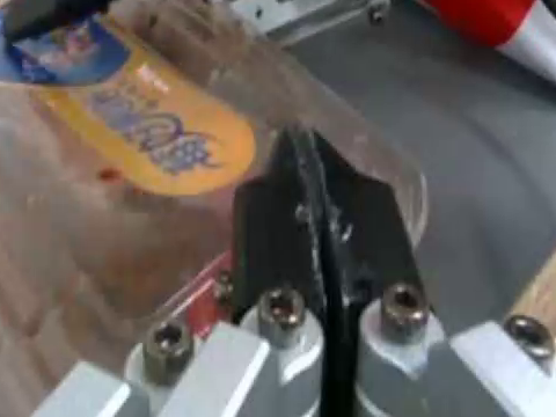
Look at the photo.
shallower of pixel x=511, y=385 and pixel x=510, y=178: Pixel x=511, y=385.
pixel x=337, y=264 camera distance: 108 mm.
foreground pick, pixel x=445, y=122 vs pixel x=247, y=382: Pixel x=247, y=382.
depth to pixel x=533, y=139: 252 mm.
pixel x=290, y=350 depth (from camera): 93 mm.
